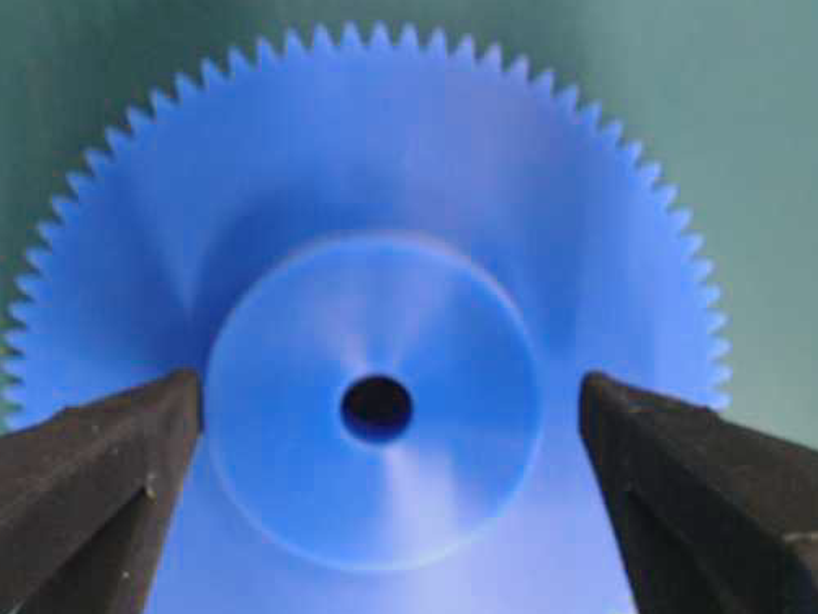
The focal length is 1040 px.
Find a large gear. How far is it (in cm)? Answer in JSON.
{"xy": [378, 180], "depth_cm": 17.5}
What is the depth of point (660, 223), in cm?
18.1
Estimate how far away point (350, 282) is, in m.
0.170
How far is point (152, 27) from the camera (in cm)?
18.7
